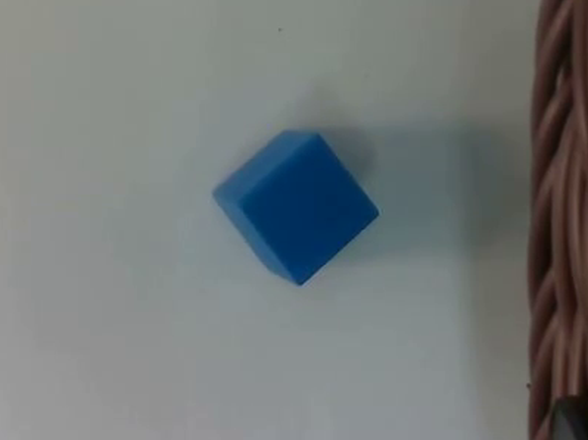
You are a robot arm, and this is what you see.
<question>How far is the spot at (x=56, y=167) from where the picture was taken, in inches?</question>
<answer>~9.7 inches</answer>
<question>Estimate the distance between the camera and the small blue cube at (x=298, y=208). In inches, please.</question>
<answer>~9.6 inches</answer>
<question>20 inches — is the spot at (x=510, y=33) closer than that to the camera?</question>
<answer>yes</answer>
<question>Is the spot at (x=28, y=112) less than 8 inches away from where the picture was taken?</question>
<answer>no</answer>
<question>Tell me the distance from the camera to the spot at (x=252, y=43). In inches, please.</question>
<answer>~10.2 inches</answer>
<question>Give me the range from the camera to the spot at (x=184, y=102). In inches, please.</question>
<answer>~10.1 inches</answer>
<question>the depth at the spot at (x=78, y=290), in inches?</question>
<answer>~9.9 inches</answer>
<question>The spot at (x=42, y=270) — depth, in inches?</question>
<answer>~9.8 inches</answer>
